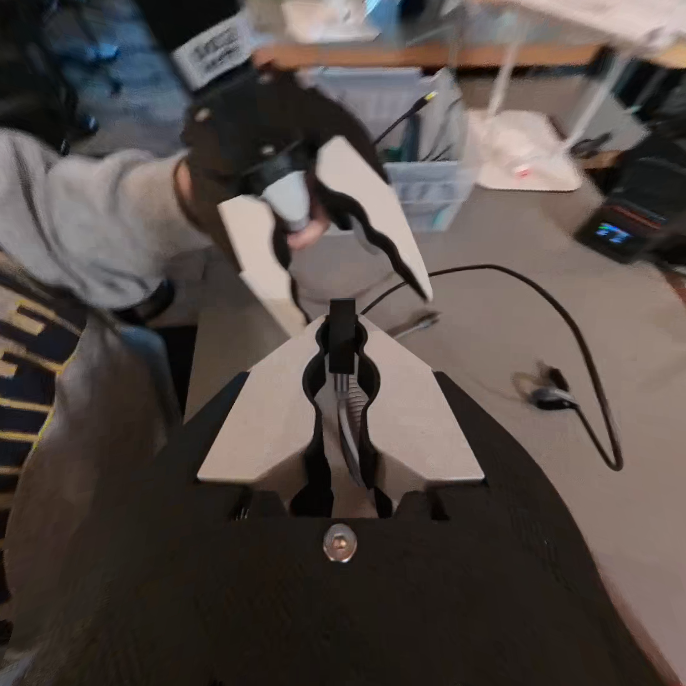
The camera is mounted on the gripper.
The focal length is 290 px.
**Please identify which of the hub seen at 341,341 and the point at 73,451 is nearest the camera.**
The hub seen at 341,341, it seems.

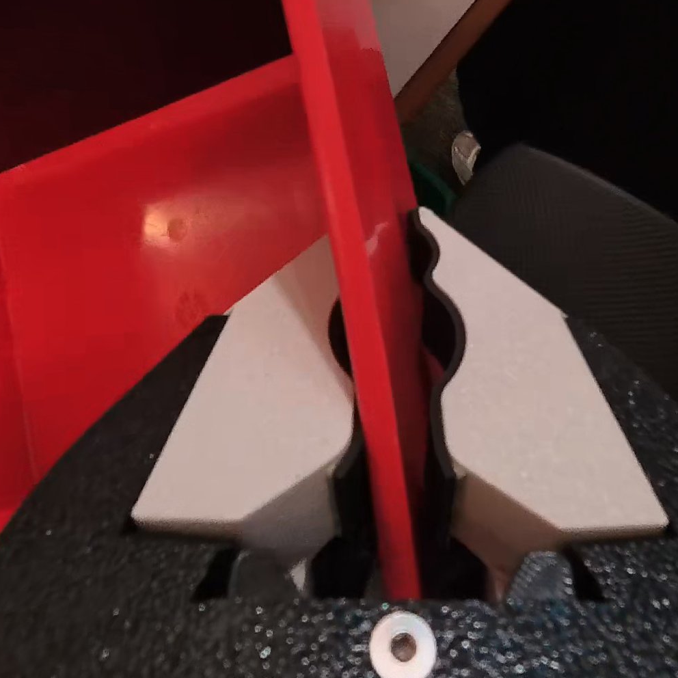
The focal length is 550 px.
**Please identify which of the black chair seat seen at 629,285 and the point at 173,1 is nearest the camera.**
The point at 173,1, it seems.

